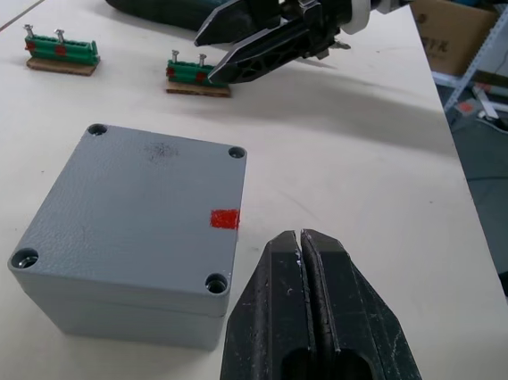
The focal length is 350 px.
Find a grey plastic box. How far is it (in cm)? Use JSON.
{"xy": [123, 256], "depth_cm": 11.6}
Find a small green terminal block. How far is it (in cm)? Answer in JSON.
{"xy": [42, 46], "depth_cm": 25.3}
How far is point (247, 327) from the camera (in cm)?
6.4
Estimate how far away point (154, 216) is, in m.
0.13
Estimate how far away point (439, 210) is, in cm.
24.2
